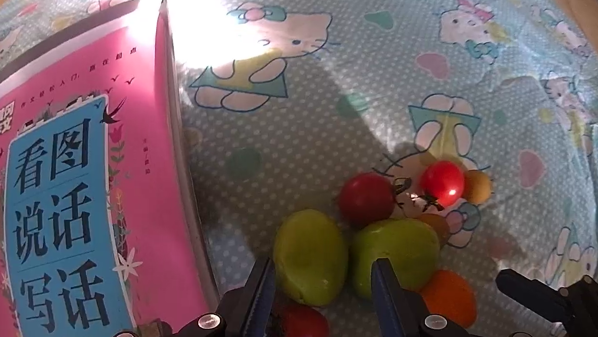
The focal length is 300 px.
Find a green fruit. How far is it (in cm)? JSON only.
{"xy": [309, 246], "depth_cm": 13.8}
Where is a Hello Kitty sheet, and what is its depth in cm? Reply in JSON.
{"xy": [344, 41], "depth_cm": 21.5}
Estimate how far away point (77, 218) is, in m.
0.135
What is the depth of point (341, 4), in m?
0.229
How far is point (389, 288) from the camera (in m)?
0.097
